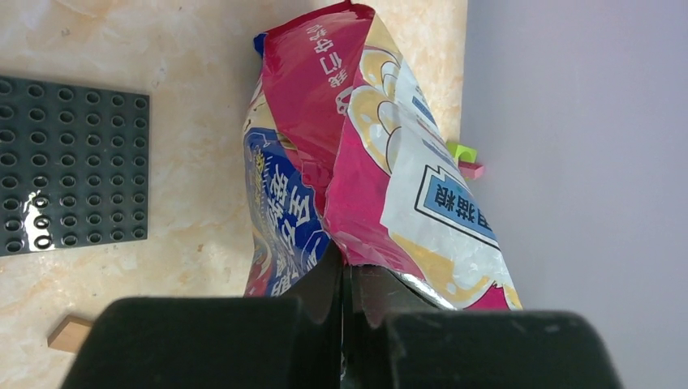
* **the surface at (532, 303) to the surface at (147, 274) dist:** 28.0 in
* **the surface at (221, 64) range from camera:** 13.1 in
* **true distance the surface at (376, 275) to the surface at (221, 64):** 12.0 in
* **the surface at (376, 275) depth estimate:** 3.9 in
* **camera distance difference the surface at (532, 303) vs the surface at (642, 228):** 6.9 in
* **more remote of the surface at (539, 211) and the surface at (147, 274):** The surface at (539, 211)
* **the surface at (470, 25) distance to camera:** 25.5 in
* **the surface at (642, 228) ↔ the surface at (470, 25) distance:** 17.8 in
